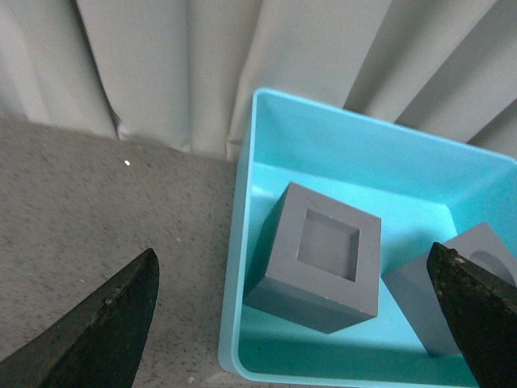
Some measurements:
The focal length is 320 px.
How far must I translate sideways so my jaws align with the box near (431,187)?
right 21.5 cm
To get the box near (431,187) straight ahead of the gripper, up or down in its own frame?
down
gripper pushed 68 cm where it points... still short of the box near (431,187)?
no
